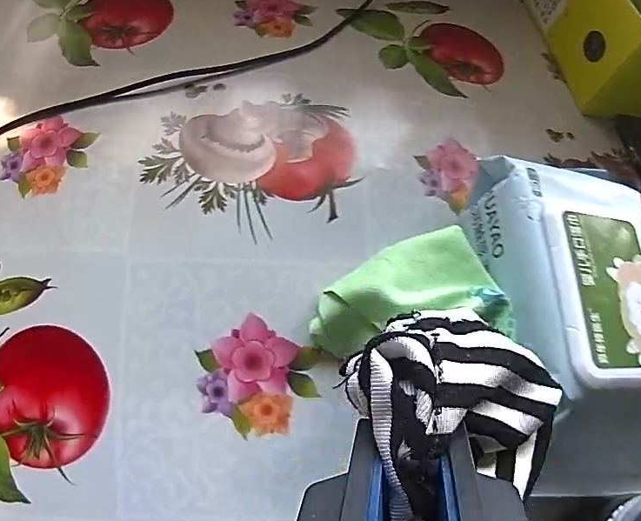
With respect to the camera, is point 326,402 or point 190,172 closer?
point 326,402

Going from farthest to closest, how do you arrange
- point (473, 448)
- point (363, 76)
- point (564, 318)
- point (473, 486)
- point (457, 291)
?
point (363, 76) > point (457, 291) > point (564, 318) > point (473, 448) > point (473, 486)

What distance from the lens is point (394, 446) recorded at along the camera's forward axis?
0.335 ft

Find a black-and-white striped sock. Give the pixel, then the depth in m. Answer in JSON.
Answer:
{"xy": [461, 387], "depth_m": 0.107}

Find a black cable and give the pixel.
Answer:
(63, 107)

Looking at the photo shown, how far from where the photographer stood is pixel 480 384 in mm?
111

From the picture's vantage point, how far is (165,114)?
0.981ft

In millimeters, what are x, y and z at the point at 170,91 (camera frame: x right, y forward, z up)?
(-94, 307, 103)

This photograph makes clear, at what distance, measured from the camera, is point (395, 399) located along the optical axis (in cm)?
10.5

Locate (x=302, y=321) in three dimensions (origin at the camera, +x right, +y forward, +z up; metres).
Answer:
(-0.009, 0.260, -0.029)

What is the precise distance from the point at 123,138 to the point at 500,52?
0.933 feet

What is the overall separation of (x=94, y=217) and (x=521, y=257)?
8.49 inches

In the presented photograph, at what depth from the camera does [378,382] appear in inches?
4.19

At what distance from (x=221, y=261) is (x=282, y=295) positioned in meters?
0.035

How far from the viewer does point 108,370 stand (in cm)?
23.4

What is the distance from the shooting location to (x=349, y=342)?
248 millimetres

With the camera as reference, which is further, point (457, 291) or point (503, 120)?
point (503, 120)

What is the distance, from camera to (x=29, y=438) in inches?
8.38

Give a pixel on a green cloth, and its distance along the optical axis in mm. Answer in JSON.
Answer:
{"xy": [400, 283], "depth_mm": 244}

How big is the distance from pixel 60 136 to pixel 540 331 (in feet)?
0.909

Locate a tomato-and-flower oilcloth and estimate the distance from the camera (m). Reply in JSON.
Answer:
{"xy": [130, 274], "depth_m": 0.255}
